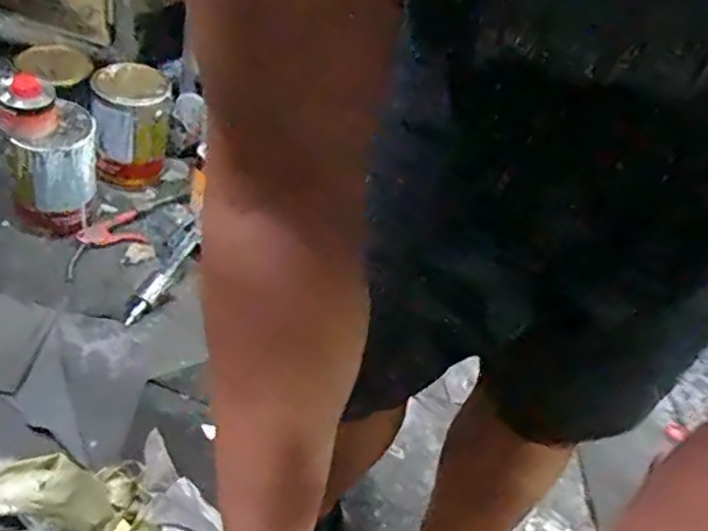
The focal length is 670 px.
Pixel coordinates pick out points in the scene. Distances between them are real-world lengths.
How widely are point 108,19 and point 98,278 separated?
709 millimetres

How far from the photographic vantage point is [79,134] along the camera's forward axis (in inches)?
47.41

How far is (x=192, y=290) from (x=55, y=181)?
332 mm

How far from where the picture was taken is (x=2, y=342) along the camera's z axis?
112.7 cm

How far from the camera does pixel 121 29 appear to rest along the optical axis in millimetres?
1596

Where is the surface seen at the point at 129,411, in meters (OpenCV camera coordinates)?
(-0.360, 0.233, 1.011)

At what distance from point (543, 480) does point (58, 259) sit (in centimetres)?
95.1

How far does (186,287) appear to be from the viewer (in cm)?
124.9

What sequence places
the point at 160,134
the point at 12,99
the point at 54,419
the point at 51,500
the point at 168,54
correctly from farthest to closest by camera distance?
the point at 168,54 > the point at 160,134 > the point at 12,99 > the point at 54,419 > the point at 51,500

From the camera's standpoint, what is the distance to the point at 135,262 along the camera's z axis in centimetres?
126.6

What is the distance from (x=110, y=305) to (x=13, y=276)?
7.98 inches

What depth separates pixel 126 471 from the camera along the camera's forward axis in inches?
21.29

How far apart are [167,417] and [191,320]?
207 mm

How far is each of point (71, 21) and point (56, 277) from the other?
0.670 meters

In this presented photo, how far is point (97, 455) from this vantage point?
0.946 m

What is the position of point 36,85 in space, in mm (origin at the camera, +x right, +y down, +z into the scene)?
(-575, -325, 1158)

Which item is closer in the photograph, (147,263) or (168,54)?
(147,263)

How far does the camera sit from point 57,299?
1122mm

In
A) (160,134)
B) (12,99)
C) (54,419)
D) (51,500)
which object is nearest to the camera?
(51,500)

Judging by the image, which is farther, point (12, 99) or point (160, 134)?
point (160, 134)

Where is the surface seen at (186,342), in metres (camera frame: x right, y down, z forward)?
(-0.296, 0.135, 1.130)

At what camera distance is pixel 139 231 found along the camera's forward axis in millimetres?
1326

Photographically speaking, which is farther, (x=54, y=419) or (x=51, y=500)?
(x=54, y=419)
